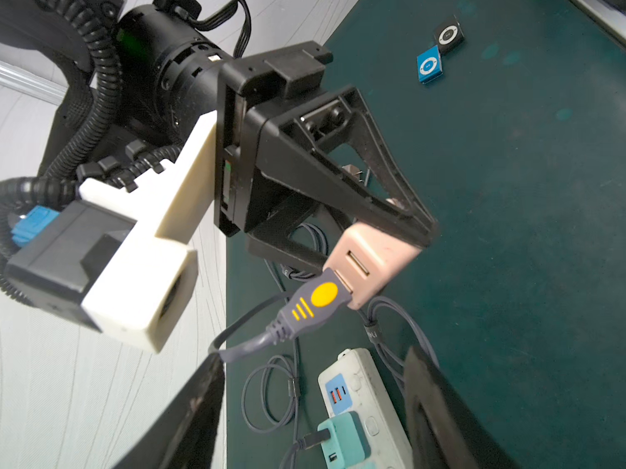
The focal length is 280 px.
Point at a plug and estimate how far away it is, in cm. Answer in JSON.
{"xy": [346, 449], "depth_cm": 28.6}
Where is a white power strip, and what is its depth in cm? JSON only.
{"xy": [352, 386], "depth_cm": 33.0}
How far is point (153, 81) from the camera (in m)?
0.152
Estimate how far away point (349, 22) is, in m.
0.545
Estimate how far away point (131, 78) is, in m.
0.160
